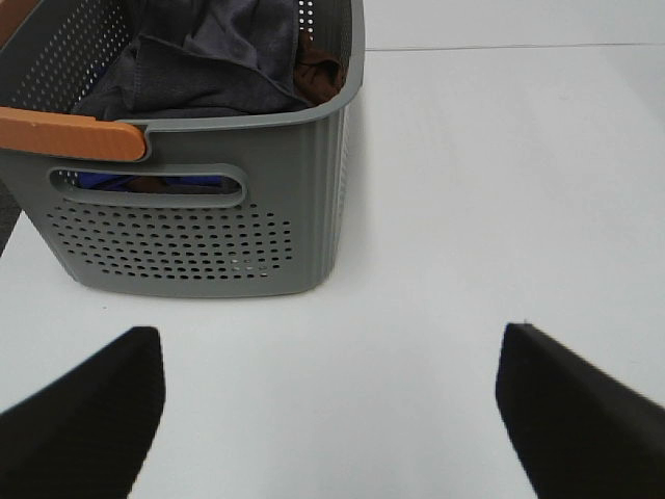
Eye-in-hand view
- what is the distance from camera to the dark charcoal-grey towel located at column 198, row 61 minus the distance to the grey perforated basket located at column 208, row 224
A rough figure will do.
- 10 cm
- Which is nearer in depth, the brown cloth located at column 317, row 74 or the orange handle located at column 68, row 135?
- The orange handle
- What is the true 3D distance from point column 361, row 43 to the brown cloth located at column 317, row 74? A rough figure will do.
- 21 cm
